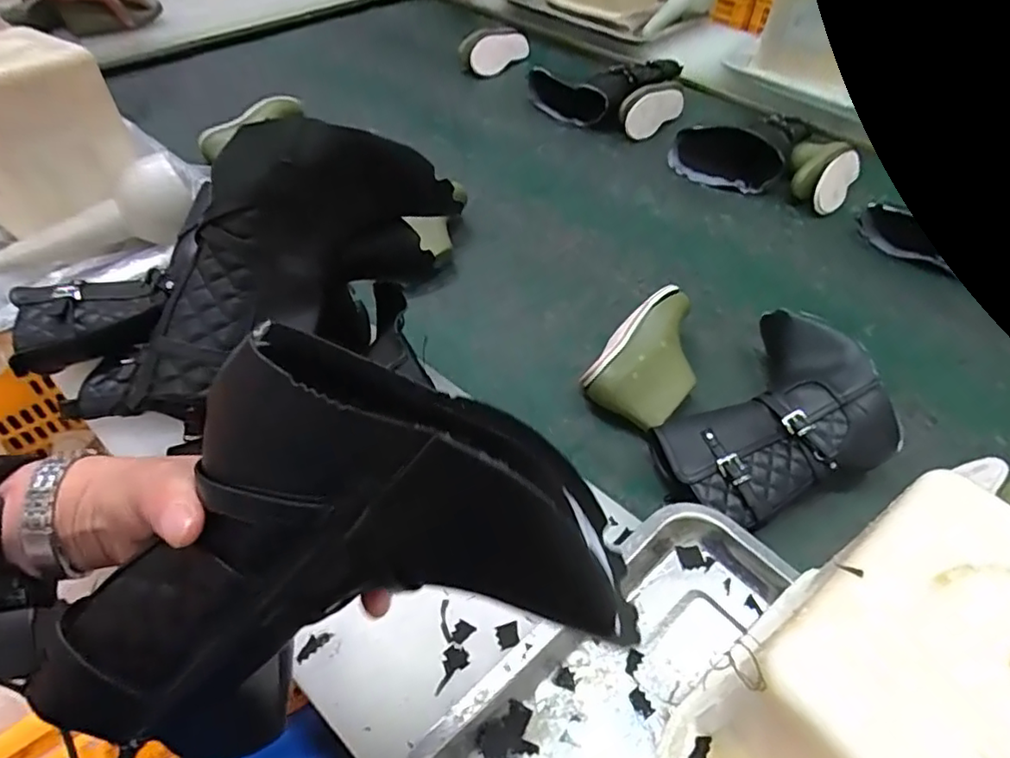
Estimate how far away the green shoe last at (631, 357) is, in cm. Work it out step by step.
Edges: (686, 294), (603, 408)
Actual size ≈ 14.5 cm
Apparent size = √((686 − 603)² + (408 − 294)²) = 141 px
Focal length ≈ 600 px
Distance = focal length × actual size ÷ apparent size = 600 × 14.5 ÷ 141 = 61.7 cm
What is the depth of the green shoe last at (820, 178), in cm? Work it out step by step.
Edges: (826, 142), (825, 215)
Actual size ≈ 10.9 cm
Apparent size = √((826 − 825)² + (215 − 142)²) = 73 px
Distance = focal length × actual size ÷ apparent size = 600 × 10.9 ÷ 73 = 89.6 cm
